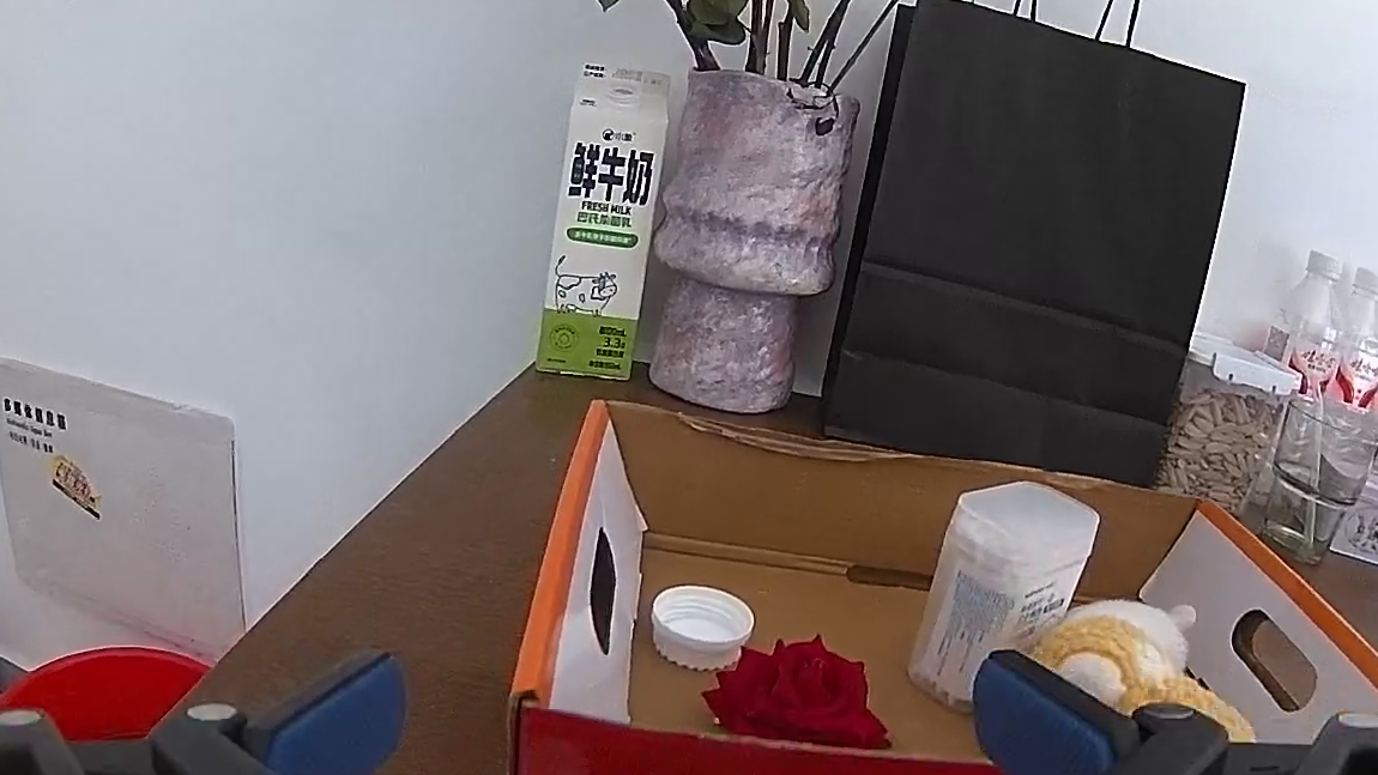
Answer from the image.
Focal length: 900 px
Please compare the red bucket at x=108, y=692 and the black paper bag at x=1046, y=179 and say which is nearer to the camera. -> the black paper bag
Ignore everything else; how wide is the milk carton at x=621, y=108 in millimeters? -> approximately 70 millimeters
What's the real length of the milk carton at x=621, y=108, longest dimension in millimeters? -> approximately 234 millimeters
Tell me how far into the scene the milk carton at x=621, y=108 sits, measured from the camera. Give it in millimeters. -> approximately 621 millimeters
